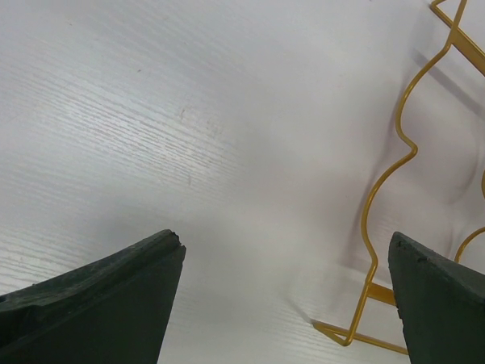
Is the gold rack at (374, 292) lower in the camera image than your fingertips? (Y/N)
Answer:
Y
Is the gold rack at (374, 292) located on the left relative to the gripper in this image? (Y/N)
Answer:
N
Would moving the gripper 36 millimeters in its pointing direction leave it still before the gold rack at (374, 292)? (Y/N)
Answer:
Y
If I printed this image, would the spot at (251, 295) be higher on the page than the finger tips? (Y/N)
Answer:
N
